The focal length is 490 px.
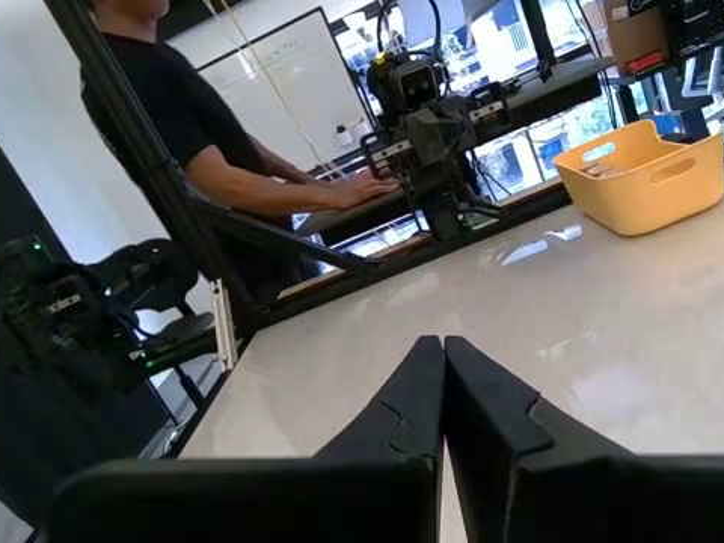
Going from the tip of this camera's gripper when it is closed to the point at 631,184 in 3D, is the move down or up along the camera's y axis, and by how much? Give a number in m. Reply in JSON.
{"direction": "up", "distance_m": 0.109}

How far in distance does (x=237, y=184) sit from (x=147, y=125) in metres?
0.25

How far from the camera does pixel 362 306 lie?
28.24 inches

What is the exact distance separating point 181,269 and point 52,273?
0.18 meters

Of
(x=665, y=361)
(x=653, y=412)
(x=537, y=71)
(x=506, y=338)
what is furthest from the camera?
(x=537, y=71)

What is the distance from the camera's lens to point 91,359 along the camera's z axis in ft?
2.74

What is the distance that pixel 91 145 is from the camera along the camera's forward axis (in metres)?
2.70

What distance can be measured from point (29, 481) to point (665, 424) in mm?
1880

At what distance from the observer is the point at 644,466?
0.03m

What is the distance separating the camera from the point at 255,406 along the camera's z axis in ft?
1.88

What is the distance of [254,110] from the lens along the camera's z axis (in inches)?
119.23

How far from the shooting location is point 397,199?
1086mm

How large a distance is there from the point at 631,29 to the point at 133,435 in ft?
8.16

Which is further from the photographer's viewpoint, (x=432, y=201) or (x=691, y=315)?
(x=432, y=201)

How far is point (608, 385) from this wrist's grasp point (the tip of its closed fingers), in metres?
0.29

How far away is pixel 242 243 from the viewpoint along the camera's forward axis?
35.46 inches

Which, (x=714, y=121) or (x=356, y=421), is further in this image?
(x=714, y=121)

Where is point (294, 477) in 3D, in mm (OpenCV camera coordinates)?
(-5, 15, 36)

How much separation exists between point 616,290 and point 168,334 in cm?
75.7

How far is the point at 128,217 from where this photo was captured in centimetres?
279.2

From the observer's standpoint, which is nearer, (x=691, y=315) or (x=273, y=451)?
(x=691, y=315)

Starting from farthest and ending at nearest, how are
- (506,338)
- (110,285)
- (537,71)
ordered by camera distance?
(537,71) → (110,285) → (506,338)

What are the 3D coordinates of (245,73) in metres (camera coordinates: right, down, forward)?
(-0.686, -1.174, 2.959)

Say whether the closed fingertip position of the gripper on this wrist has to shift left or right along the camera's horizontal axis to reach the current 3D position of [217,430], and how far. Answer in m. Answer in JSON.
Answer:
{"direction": "left", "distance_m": 0.179}

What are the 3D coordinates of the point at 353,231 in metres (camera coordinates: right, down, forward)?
(-0.017, -0.092, 1.133)

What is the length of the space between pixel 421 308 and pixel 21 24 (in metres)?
2.88

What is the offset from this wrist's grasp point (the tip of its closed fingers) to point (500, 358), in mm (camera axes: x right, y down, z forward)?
(107, 60, 330)
